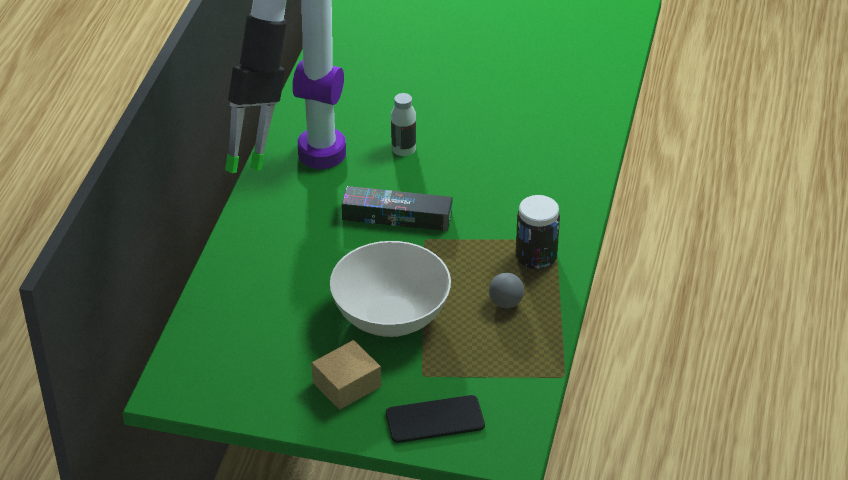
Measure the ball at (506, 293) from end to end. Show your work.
Physical size ≈ 5.4 cm
Endpoints: (506, 273), (506, 307)
Apparent size = 307 − 273 = 34 px
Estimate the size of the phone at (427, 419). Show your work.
Physical size ≈ 14.2 cm
Endpoints: (388, 425), (481, 411)
Apparent size = √((481 − 388)² + (425 − 411)²) = 94 px
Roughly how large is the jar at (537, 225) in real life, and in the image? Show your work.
Physical size ≈ 12.1 cm
Endpoints: (535, 268), (539, 195)
Apparent size = √((539 − 535)² + (268 − 195)²) = 73 px
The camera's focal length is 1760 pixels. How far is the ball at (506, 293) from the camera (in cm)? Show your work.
Depth = focal length × physical size ÷ apparent size = 1760 × 5.4 ÷ 34 = 279.5 cm
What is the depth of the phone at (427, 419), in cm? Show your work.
Depth = focal length × physical size ÷ apparent size = 1760 × 14.2 ÷ 94 = 265.9 cm
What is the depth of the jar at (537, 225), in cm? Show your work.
Depth = focal length × physical size ÷ apparent size = 1760 × 12.1 ÷ 73 = 291.7 cm
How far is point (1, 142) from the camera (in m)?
4.410
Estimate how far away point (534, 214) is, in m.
2.828
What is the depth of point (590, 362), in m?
3.845
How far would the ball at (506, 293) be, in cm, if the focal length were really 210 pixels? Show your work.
Depth = focal length × physical size ÷ apparent size = 210 × 5.4 ÷ 34 = 33.4 cm
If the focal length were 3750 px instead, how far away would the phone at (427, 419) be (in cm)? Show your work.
Depth = focal length × physical size ÷ apparent size = 3750 × 14.2 ÷ 94 = 566.5 cm
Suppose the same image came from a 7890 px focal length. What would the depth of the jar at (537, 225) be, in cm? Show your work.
Depth = focal length × physical size ÷ apparent size = 7890 × 12.1 ÷ 73 = 1307.8 cm
